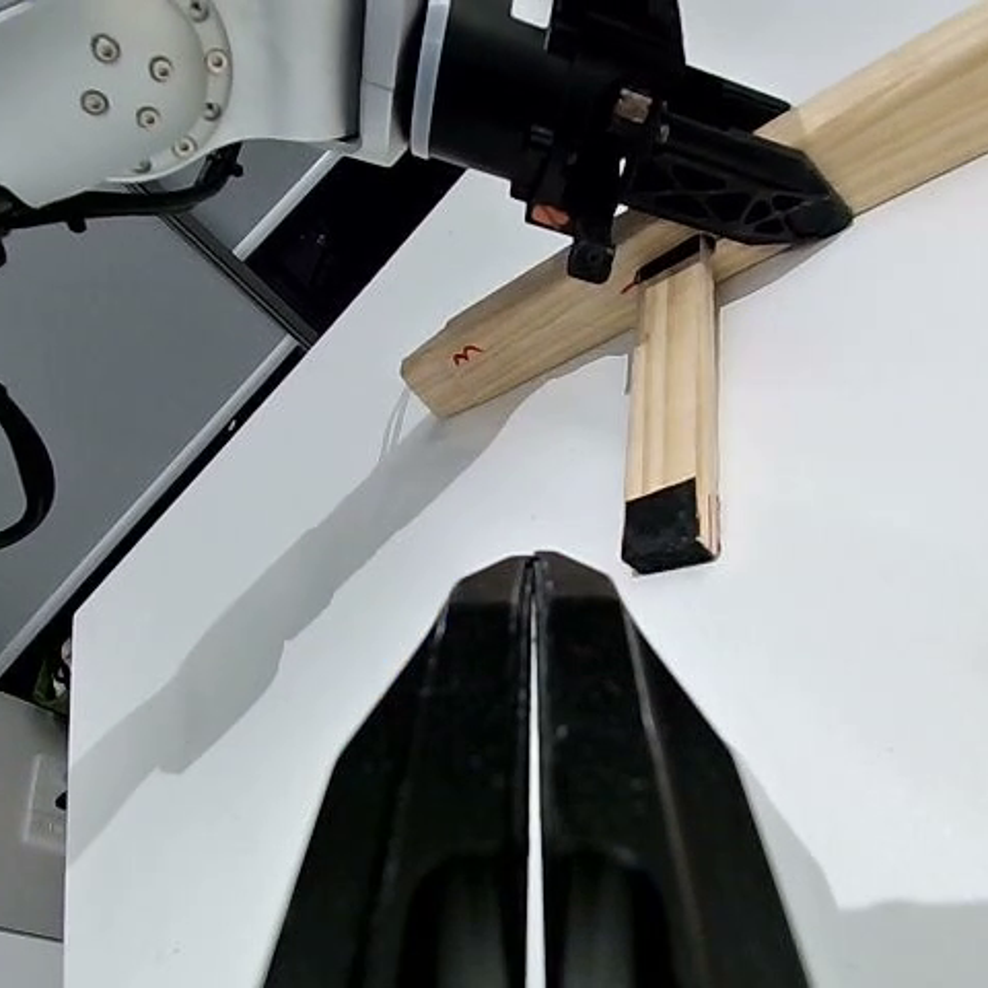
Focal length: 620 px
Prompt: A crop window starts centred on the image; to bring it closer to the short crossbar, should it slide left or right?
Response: Right

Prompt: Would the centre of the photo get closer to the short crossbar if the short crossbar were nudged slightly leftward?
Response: Yes

